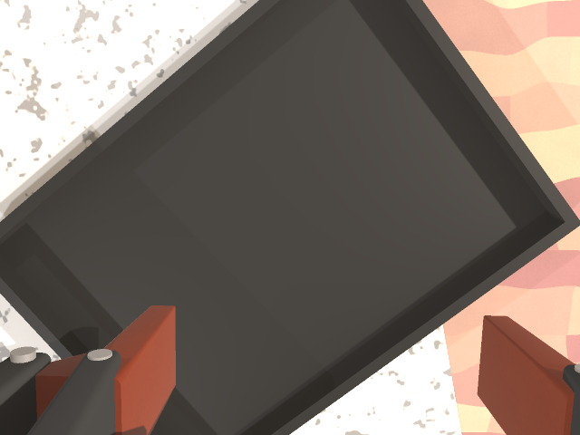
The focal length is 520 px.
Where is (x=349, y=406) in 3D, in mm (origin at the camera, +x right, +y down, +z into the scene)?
(30, 96, 267)

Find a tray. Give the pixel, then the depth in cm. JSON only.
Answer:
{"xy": [286, 212], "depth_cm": 24.6}

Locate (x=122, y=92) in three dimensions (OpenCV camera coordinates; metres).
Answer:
(-0.077, -0.057, 0.240)

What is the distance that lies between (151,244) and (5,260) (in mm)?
71

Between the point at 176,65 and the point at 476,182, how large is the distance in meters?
0.148

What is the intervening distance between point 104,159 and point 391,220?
137 millimetres

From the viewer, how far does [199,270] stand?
0.251 m

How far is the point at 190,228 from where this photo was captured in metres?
0.248

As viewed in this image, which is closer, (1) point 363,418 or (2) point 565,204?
(2) point 565,204

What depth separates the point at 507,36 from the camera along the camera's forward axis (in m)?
0.234

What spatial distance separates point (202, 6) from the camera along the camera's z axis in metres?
0.233

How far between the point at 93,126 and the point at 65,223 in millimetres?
48

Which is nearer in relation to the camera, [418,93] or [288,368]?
[418,93]

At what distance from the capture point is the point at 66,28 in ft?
0.771

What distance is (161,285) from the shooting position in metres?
0.253

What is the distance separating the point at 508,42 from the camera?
0.768ft

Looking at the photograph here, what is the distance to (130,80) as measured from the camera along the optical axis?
0.239m
